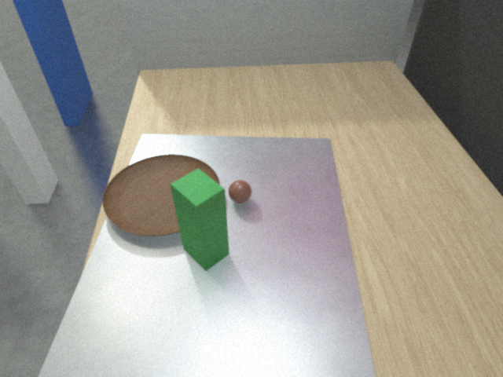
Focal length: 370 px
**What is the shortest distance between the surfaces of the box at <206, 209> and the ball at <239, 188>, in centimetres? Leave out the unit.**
7.1

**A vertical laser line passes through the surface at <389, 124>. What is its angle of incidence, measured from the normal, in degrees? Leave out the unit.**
0

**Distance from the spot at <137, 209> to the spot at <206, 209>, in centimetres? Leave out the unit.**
20.8

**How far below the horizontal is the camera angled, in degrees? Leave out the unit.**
44

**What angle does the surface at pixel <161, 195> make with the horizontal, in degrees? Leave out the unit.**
0

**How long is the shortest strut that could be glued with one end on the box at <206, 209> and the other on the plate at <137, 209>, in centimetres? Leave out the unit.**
1.3

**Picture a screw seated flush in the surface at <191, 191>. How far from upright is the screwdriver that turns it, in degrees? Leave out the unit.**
0

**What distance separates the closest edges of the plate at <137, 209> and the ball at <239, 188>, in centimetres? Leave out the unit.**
1.4

